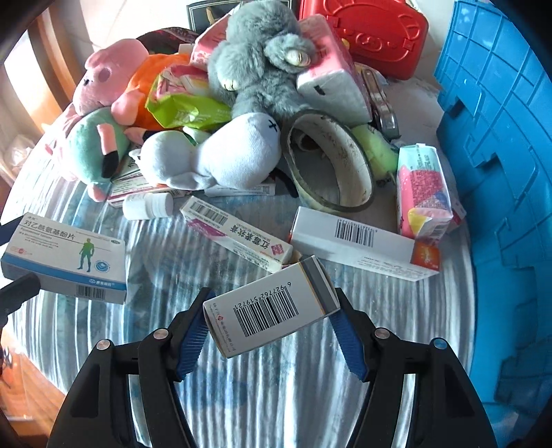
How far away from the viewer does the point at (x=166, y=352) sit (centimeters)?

6.6 centimeters

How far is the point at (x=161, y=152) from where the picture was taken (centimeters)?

15.3 centimeters

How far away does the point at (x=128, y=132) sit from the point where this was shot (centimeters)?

19.0 centimeters

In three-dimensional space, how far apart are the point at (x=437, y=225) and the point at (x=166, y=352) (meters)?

0.192 meters

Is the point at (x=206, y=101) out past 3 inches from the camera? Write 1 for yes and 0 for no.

1

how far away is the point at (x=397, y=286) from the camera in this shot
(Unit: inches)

6.9 inches

